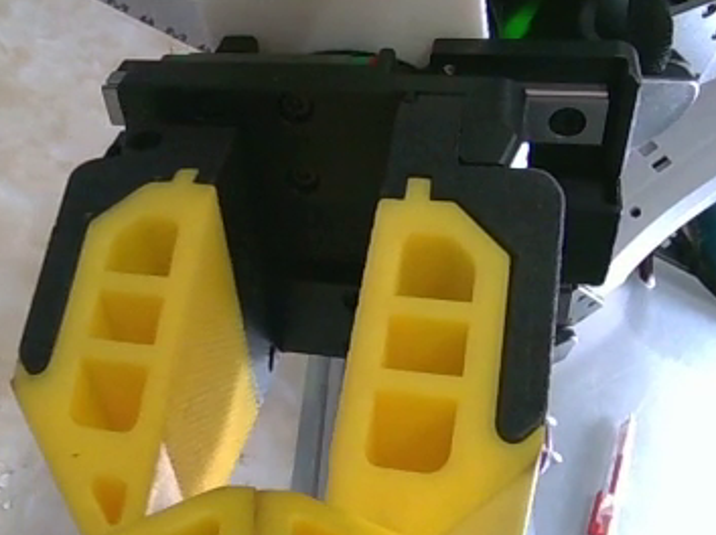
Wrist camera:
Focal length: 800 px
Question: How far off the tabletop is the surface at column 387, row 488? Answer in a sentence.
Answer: Its height is 28.5 centimetres.

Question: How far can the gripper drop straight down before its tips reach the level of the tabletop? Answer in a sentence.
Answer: I'd estimate 27.8 centimetres.

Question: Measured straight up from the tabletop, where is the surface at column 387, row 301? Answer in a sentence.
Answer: It's 29.2 centimetres up.

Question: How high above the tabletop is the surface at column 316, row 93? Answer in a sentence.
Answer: Its height is 29.4 centimetres.

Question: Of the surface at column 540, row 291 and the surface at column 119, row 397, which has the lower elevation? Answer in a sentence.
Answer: It's the surface at column 119, row 397.

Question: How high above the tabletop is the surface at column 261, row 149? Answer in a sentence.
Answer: Its height is 27.8 centimetres.

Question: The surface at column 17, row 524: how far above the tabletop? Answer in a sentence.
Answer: It's 0.0 centimetres up.

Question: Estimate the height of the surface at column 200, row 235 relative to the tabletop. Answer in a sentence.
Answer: It's 27.8 centimetres up.

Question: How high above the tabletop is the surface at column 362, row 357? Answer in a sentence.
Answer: It's 28.8 centimetres up.

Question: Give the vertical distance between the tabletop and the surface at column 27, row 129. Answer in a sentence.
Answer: Its height is 0.0 centimetres.

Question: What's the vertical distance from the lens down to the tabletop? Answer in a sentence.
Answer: It's 36.1 centimetres up.

